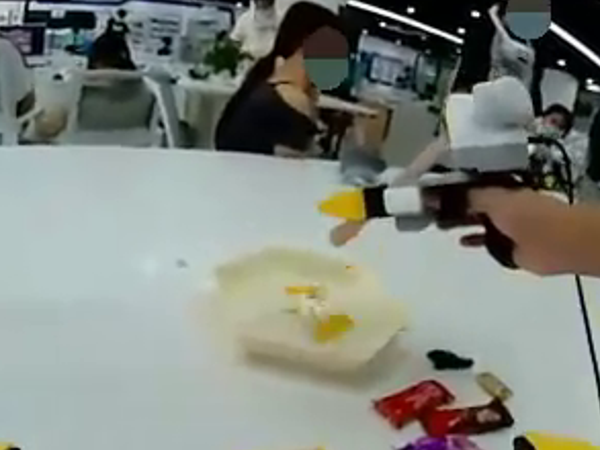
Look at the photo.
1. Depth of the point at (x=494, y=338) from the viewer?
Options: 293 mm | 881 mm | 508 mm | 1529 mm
508 mm
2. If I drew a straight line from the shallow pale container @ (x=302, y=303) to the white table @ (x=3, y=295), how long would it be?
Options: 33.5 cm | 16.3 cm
33.5 cm
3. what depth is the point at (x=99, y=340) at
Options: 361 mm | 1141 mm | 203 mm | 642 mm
361 mm
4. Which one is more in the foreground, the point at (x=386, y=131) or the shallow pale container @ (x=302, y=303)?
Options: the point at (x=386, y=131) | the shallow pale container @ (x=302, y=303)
the shallow pale container @ (x=302, y=303)
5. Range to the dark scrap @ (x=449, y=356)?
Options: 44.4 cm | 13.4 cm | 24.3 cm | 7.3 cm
44.4 cm
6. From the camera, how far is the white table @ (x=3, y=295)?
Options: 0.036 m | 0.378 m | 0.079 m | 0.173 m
0.378 m
